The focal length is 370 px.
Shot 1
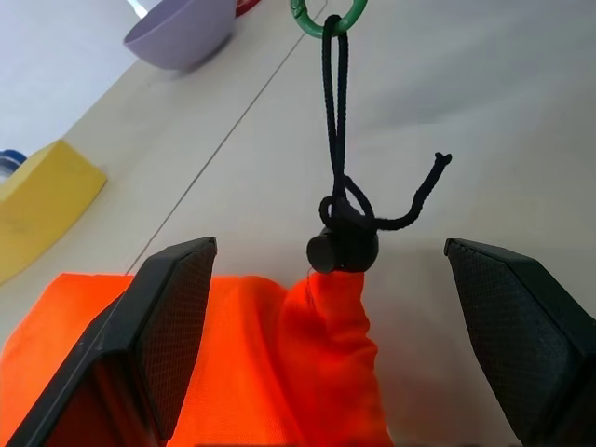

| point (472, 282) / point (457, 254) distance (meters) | 0.01 |
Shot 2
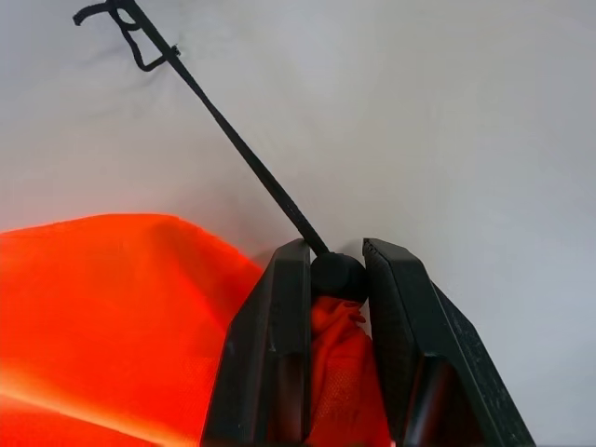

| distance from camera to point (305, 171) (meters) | 0.11 |
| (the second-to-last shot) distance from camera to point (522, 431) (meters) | 0.07 |
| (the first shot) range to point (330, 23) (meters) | 0.09 |
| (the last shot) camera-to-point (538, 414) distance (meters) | 0.09 |
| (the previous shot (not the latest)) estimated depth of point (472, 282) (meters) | 0.09 |
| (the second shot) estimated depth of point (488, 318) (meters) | 0.09 |
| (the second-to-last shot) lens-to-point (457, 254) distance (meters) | 0.10 |
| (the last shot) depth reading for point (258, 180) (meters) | 0.11 |
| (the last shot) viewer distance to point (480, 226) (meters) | 0.10 |
